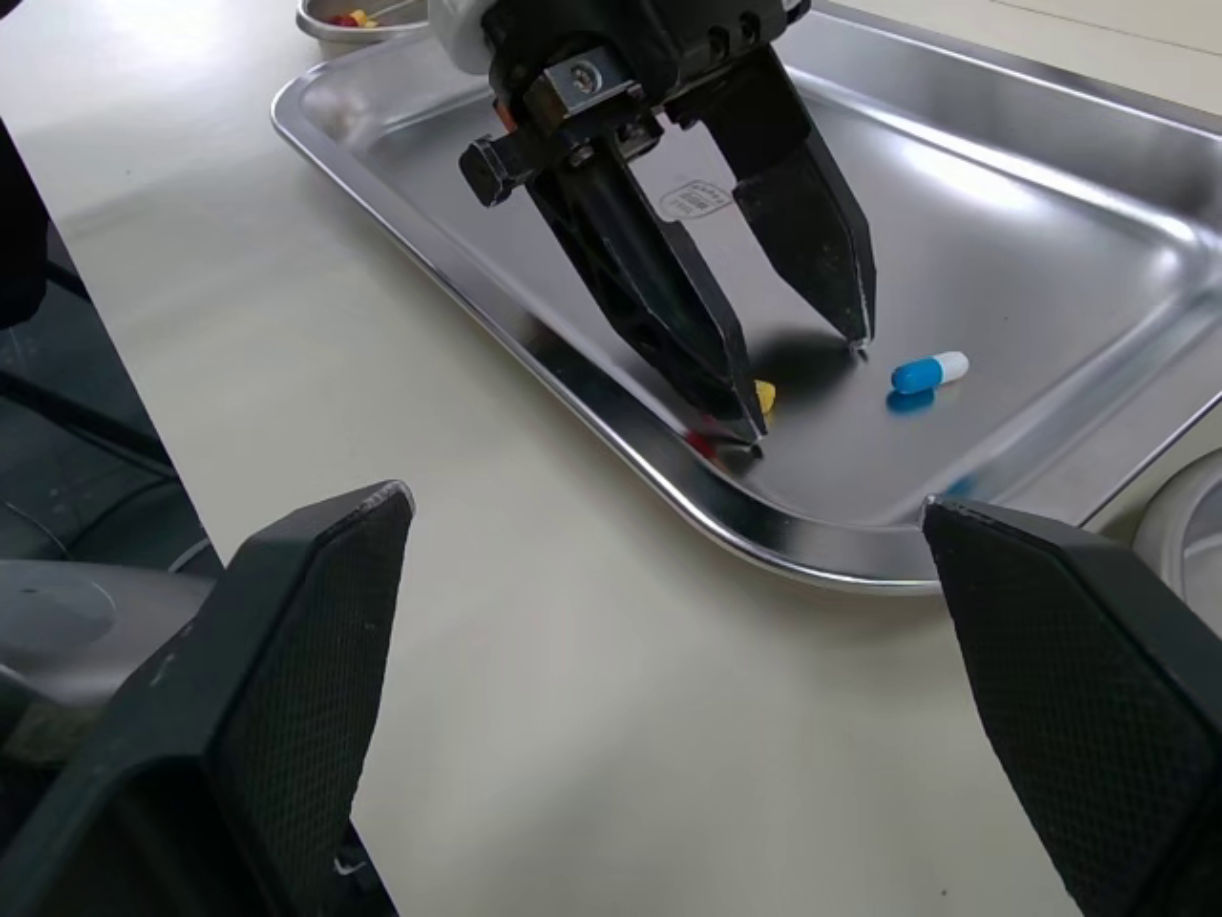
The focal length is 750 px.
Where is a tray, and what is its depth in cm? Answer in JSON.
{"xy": [1041, 201], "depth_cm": 23.6}
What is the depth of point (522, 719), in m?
0.142
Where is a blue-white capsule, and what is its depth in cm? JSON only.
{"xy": [923, 373], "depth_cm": 18.0}
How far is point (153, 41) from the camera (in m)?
0.409
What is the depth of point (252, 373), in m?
0.218
